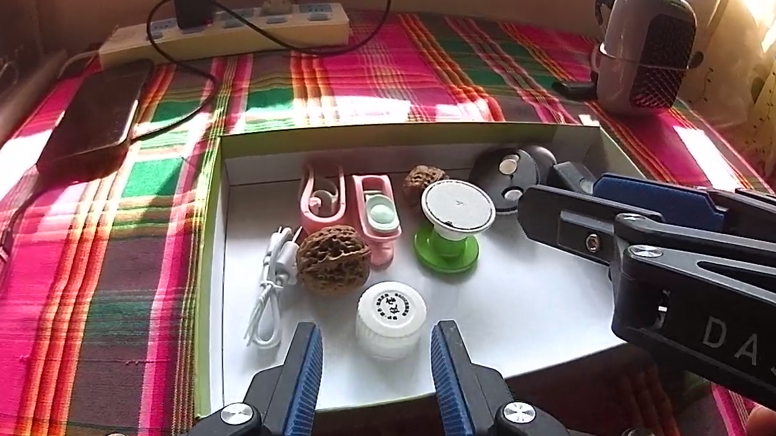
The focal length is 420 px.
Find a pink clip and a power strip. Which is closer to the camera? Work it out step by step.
Pink clip: pixel (373, 194), depth ≈ 20.4 cm
Power strip: pixel (320, 23), depth ≈ 35.8 cm
Compare the depths: 20.4 < 35.8
Answer: pink clip
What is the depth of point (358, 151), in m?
0.225
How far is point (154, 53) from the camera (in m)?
0.331
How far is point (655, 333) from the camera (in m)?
0.065
